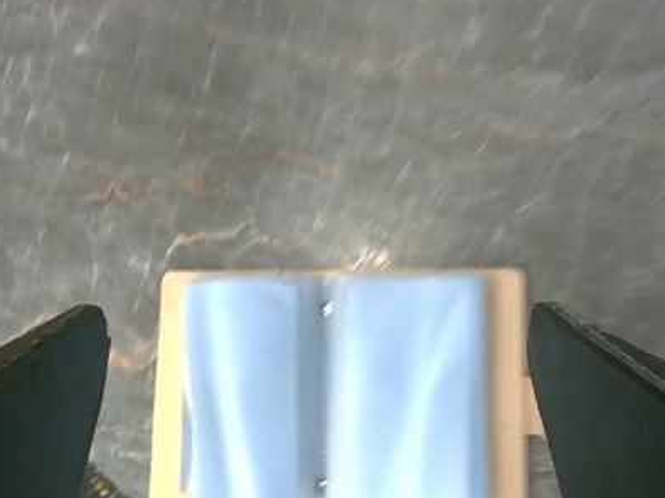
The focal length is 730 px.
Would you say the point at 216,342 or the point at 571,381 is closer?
the point at 571,381

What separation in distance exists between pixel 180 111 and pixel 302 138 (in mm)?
66

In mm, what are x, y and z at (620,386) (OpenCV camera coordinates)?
(41, 20, 105)

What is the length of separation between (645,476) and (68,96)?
0.345m

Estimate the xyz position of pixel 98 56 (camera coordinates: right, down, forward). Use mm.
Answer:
(-120, -99, 369)

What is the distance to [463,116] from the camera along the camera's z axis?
30.2cm

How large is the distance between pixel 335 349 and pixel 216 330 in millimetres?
55

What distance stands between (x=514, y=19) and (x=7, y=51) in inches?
10.53

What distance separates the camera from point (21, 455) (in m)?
0.107

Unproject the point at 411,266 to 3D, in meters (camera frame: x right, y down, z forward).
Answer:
(0.032, 0.007, 0.300)

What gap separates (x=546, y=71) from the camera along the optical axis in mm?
294

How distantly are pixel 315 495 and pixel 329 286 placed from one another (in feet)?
0.278

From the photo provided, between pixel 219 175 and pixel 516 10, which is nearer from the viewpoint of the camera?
pixel 516 10

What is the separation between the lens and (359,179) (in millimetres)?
313

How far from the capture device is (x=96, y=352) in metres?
0.142

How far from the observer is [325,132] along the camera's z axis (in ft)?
1.055

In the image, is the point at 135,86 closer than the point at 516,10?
No

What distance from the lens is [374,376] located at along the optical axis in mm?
289

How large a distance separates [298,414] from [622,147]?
0.166 metres

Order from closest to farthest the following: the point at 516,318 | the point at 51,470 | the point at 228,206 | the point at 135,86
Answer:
the point at 51,470 → the point at 516,318 → the point at 228,206 → the point at 135,86

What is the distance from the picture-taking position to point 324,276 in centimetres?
31.1

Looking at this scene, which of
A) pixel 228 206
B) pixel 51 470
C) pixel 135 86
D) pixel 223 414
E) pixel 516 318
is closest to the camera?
pixel 51 470

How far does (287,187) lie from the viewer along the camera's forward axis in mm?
323
